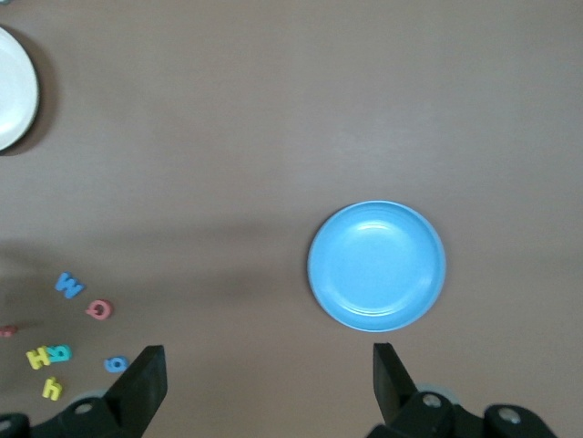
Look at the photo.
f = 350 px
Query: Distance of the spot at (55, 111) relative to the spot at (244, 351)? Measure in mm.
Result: About 481 millimetres.
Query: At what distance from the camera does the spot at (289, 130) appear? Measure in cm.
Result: About 52.9 centimetres.
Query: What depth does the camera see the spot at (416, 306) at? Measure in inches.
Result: About 20.8 inches.
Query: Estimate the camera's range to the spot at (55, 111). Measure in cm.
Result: About 54.6 centimetres.
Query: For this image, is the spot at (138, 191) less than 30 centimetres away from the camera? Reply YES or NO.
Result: NO.
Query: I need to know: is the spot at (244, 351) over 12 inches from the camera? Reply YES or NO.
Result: YES.
